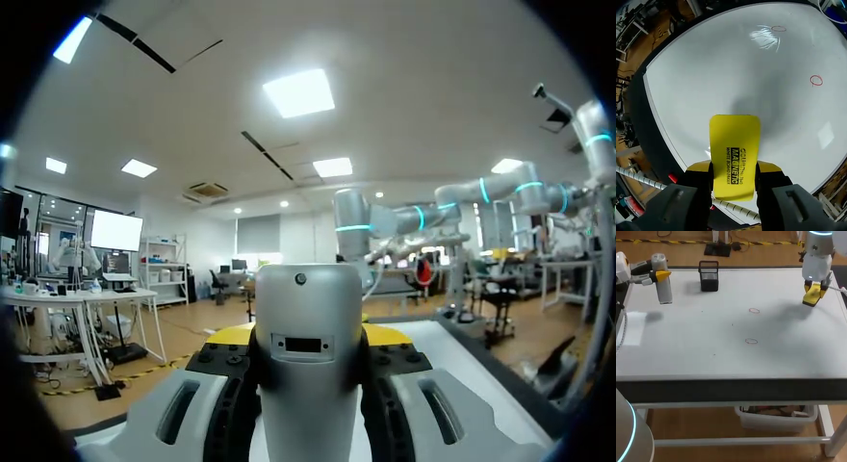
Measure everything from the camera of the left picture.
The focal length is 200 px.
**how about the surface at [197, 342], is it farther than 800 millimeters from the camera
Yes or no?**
yes

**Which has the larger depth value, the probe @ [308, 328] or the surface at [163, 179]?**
the surface at [163, 179]

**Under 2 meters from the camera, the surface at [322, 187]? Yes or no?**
no

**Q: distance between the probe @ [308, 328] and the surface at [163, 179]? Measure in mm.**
around 4345 millimeters

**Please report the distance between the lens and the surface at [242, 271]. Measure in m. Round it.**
around 5.47 meters

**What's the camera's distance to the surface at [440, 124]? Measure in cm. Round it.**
around 200 centimeters

